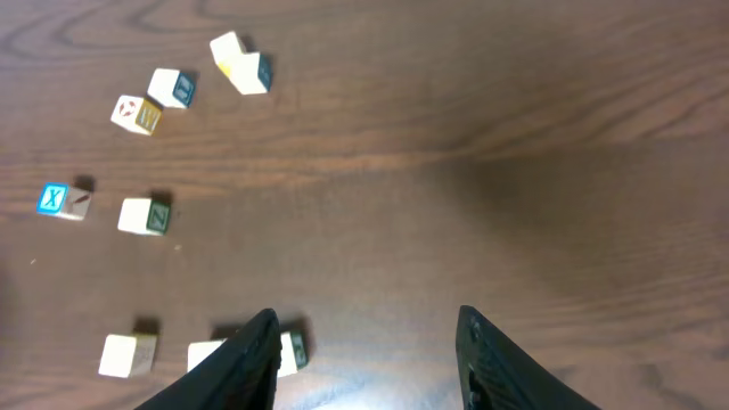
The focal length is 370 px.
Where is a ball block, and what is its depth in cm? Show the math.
Position in the image: (134, 115)
Opposite edges: (128, 130), (144, 98)
Apparent size = √((144 − 128)² + (130 − 98)²) = 36 px
Real size ≈ 4.0 cm
Depth = focal length × real size / apparent size = 370 × 4.0 / 36 = 41.1 cm
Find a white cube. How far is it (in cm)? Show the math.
Position in the image: (128, 357)
Opposite edges: (127, 336), (127, 377)
Apparent size = 377 − 336 = 41 px
Real size ≈ 3.4 cm
Depth = focal length × real size / apparent size = 370 × 3.4 / 41 = 30.7 cm
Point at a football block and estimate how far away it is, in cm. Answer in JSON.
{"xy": [196, 349], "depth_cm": 31.1}
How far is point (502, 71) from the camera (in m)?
0.36
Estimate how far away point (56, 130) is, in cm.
43.9
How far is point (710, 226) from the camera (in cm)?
29.4
